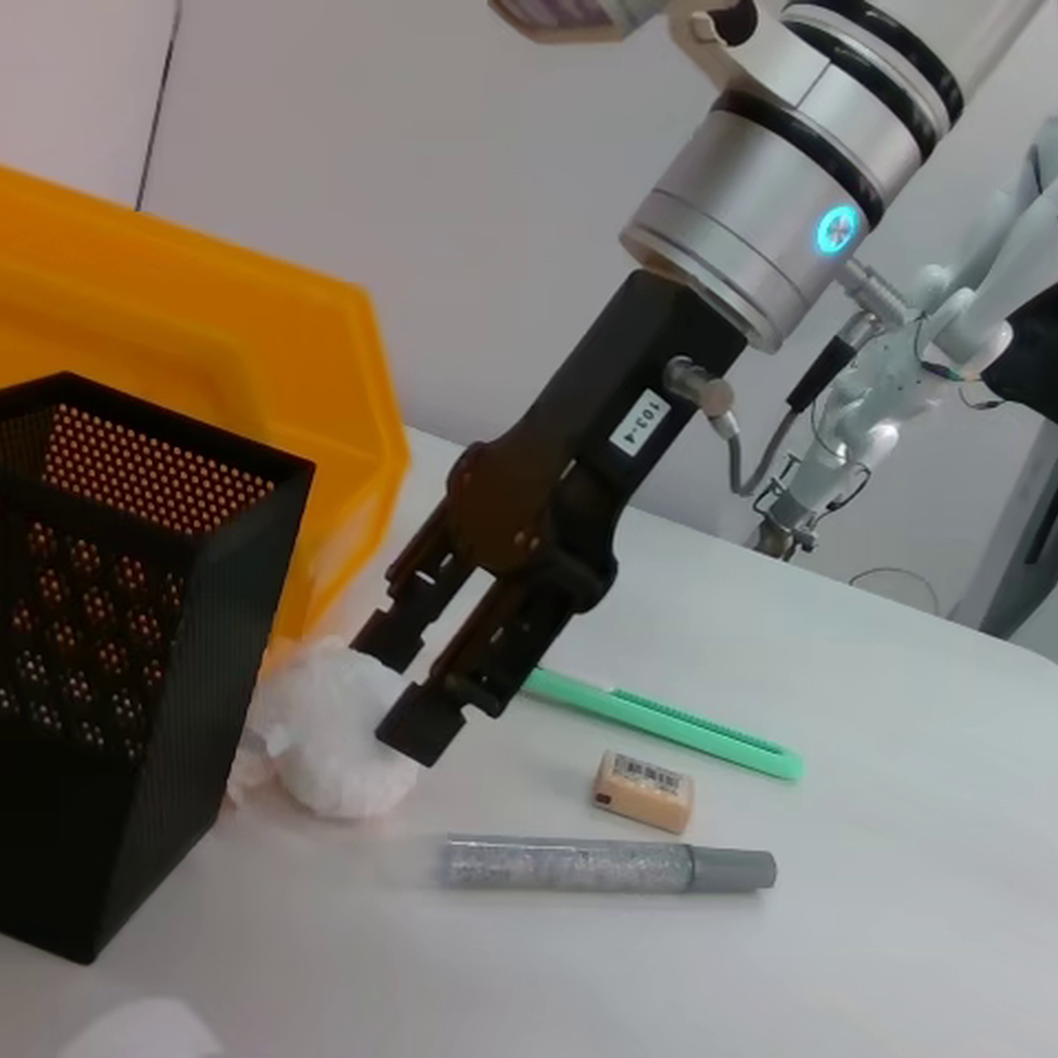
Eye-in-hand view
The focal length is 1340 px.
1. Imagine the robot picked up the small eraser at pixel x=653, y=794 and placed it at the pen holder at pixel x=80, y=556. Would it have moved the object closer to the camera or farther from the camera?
closer
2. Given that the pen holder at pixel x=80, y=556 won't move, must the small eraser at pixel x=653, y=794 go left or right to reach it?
left
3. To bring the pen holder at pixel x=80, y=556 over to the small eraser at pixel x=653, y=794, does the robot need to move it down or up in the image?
down
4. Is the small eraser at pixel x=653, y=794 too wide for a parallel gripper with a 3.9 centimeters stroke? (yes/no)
no
